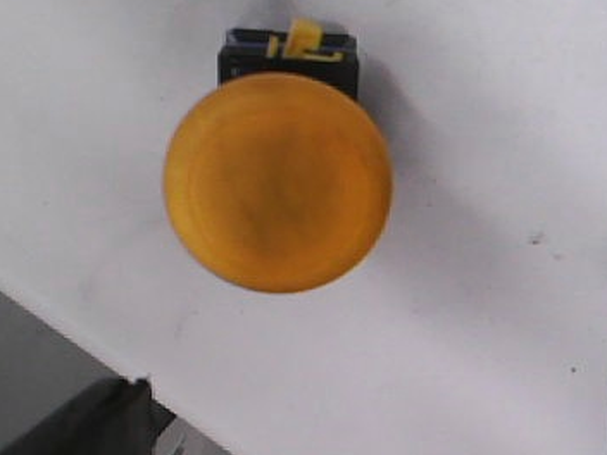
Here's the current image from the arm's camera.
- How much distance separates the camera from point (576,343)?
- Approximately 23.5 centimetres.
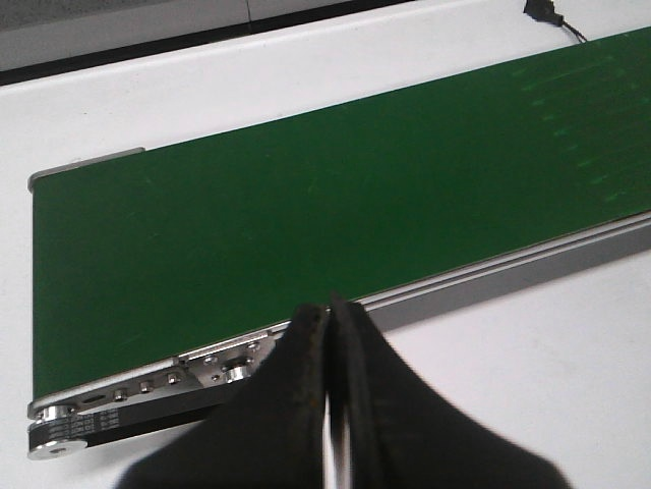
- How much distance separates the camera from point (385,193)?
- Approximately 32.5 centimetres.
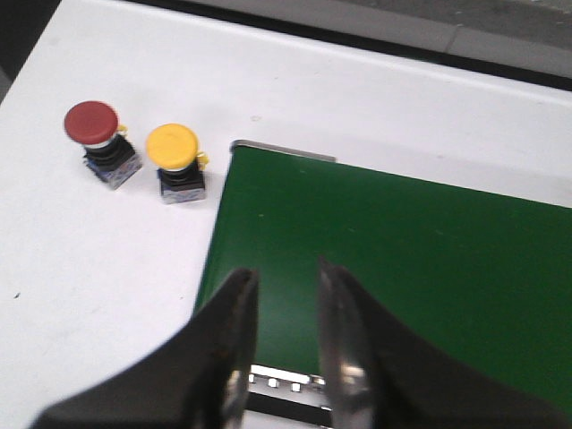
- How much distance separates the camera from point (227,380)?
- Approximately 8.2 centimetres.
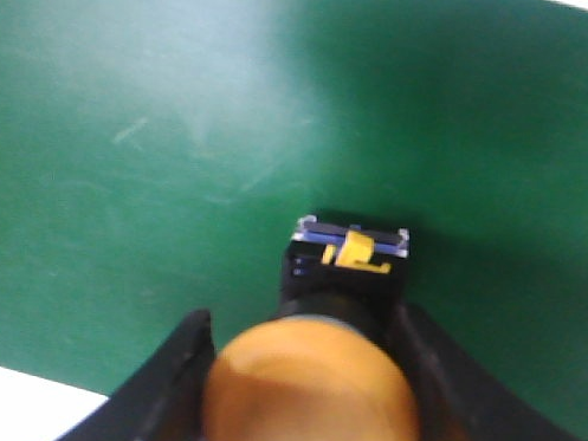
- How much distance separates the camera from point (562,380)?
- Approximately 17.8 centimetres.
